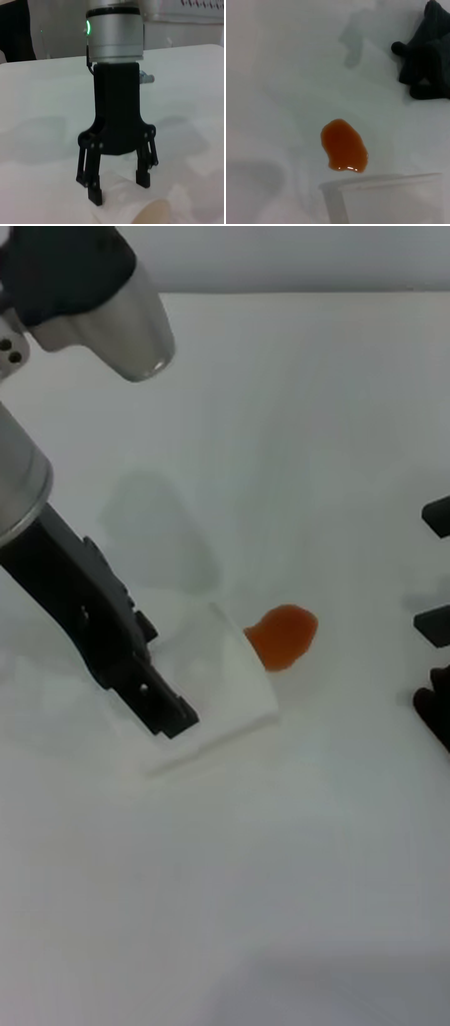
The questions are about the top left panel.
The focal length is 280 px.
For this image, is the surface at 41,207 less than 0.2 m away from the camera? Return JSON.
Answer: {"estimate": false}
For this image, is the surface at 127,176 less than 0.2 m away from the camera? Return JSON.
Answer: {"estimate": false}
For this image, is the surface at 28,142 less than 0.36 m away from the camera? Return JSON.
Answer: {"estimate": false}
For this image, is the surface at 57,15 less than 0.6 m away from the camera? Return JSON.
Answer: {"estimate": false}
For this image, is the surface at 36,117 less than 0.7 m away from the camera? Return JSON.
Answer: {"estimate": true}
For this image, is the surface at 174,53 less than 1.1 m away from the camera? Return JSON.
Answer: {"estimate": true}
